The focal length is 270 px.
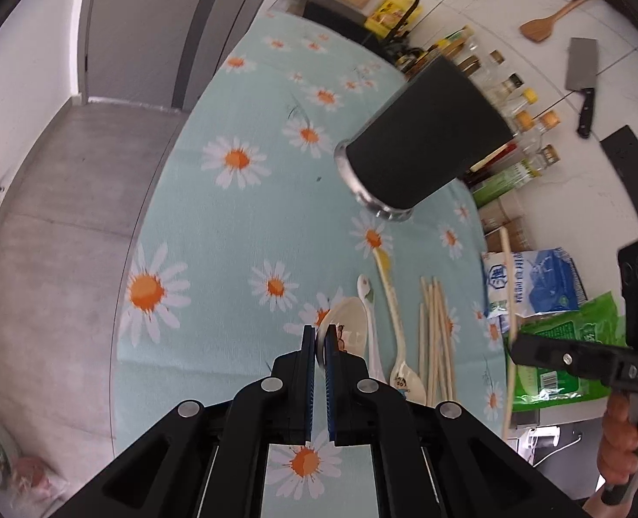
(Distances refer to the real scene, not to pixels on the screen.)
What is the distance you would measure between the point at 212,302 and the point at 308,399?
4.36 inches

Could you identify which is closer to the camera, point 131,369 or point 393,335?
point 131,369

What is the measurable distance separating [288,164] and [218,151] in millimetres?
67

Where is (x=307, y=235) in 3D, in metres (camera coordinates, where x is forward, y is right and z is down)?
(0.221, -0.009, -0.020)

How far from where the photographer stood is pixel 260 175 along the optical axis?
0.220m

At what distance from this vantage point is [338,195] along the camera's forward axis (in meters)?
0.258

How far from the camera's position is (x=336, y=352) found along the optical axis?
0.097 metres

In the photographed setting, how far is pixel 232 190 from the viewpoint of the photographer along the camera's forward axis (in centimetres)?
20.0

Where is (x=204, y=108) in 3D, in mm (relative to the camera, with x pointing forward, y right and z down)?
(215, -113, -149)

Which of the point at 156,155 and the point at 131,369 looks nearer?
the point at 131,369

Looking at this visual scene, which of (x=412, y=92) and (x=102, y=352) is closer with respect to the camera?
(x=412, y=92)

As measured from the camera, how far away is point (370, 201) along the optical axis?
10.65 inches

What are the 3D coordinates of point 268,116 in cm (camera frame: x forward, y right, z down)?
(25.4, -5.4, -15.3)

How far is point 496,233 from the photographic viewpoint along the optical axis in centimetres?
38.8

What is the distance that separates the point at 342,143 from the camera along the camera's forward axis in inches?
11.38

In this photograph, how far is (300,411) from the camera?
7.0 centimetres

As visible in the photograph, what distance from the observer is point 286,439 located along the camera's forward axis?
6.4cm

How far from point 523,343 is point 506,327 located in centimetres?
28.3

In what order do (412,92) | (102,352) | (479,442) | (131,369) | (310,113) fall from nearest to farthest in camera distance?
(479,442), (131,369), (412,92), (310,113), (102,352)

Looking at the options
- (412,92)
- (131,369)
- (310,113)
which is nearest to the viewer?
(131,369)

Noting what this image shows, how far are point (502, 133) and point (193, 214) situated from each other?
0.843 feet

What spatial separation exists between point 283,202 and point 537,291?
0.386 metres

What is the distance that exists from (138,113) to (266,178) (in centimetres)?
150.4
